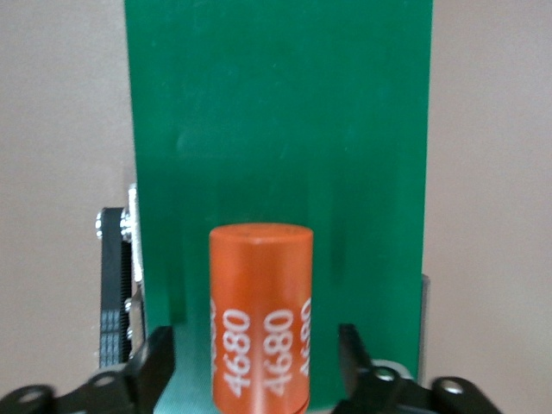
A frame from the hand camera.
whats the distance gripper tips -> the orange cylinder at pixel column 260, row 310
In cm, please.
4.8 cm in a straight line.
